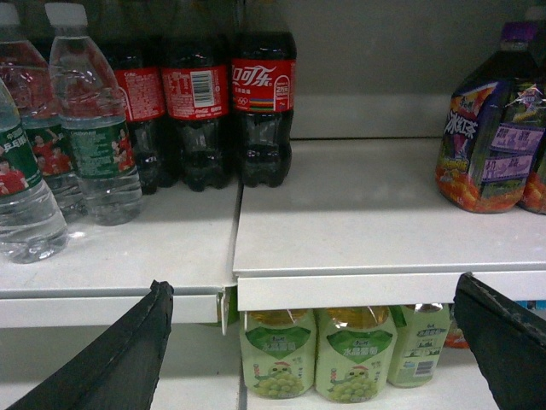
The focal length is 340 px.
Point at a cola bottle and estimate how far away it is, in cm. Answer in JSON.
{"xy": [264, 47], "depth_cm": 37.7}
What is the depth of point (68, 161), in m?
0.368
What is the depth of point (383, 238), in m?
0.355
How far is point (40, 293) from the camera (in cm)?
30.4
